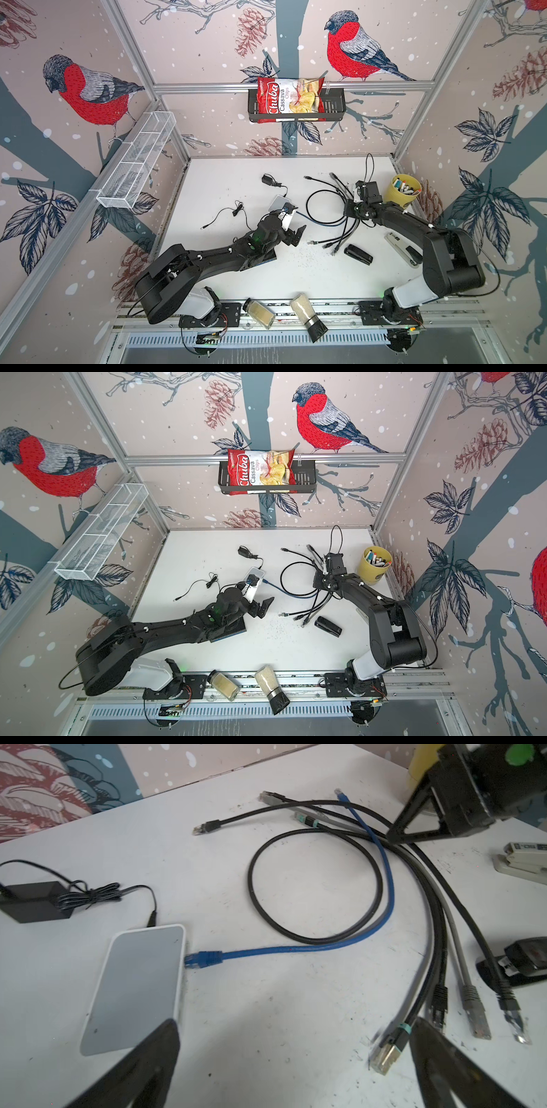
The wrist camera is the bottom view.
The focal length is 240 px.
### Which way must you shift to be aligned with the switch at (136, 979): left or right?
Left.

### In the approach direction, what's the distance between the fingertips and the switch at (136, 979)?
9.4 cm.

